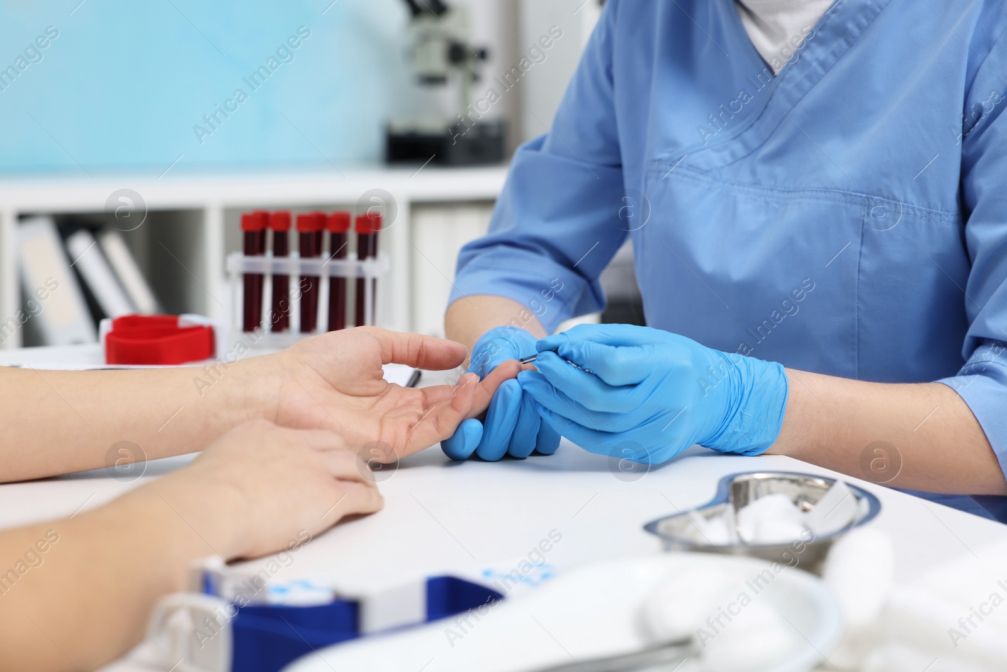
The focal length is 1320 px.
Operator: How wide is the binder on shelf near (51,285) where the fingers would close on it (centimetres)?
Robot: 7.1 centimetres
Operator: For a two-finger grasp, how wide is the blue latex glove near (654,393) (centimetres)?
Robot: 9.4 centimetres
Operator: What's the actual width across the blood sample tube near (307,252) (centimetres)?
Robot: 1.7 centimetres
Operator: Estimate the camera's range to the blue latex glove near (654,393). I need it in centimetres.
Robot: 92.8 centimetres
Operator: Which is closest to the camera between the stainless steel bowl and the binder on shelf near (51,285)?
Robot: the stainless steel bowl
